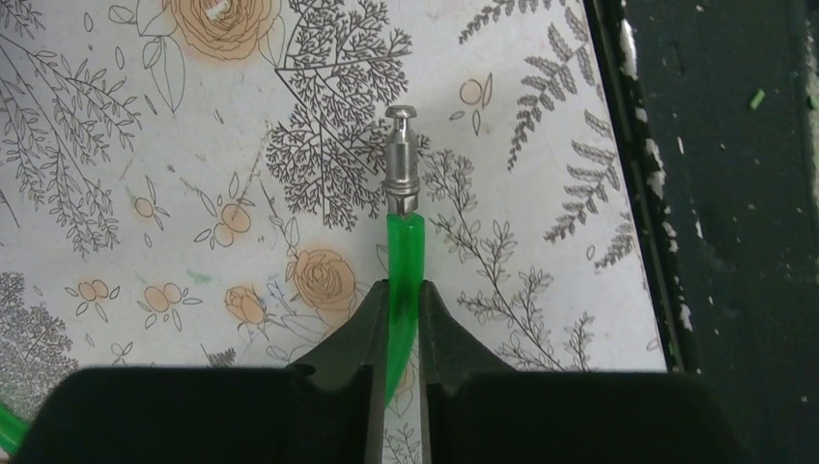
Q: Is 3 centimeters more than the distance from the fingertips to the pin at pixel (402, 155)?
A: no
